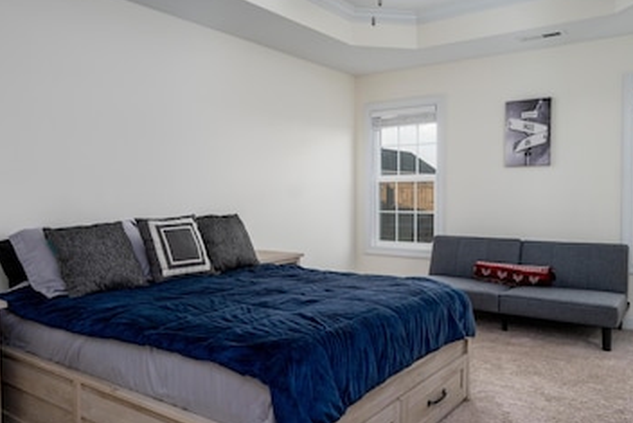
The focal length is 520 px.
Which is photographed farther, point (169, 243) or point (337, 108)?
point (337, 108)

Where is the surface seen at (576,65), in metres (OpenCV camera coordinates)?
(2.38, -1.33, 4.64)

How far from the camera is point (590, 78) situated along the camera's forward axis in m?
4.58

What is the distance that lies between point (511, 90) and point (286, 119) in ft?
7.26

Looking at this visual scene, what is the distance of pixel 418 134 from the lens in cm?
572

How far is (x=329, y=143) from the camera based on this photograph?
570 centimetres

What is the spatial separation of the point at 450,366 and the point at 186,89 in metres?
2.90

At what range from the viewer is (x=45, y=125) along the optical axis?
3.37 m

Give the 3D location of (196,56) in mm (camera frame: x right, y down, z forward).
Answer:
(-963, -1257, 4280)

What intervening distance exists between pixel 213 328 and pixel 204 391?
0.81 feet

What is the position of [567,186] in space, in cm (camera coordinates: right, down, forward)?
(233, -23, 472)

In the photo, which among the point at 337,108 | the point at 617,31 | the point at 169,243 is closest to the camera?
the point at 169,243

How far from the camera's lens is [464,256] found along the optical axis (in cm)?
503

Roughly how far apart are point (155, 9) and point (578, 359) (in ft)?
13.3

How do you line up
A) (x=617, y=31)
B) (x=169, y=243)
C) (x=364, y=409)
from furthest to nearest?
(x=617, y=31), (x=169, y=243), (x=364, y=409)

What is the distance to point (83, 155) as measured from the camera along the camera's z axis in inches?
141

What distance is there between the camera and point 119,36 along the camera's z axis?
3.75 meters

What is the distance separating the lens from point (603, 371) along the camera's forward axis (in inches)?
135

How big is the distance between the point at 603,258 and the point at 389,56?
273 centimetres

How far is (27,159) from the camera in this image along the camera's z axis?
329cm

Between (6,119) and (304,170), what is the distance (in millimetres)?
2797

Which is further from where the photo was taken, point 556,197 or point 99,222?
point 556,197

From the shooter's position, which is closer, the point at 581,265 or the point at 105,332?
the point at 105,332
